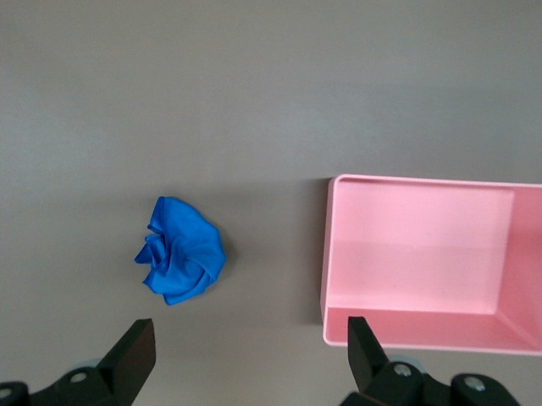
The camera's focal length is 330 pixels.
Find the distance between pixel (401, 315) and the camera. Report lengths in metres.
~0.546 meters.
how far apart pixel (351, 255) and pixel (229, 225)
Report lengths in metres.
~0.208 meters.
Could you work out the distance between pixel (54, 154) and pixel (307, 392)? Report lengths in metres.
~0.601 meters.
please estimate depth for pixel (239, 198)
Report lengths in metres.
~0.541 meters.
